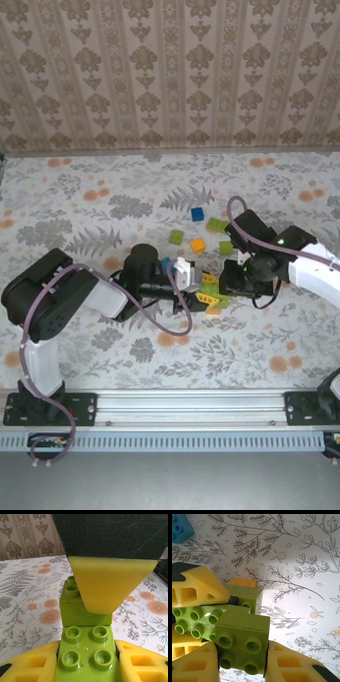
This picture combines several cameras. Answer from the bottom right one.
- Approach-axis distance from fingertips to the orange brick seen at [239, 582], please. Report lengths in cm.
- 10.7 cm
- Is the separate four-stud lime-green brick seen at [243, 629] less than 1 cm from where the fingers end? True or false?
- false
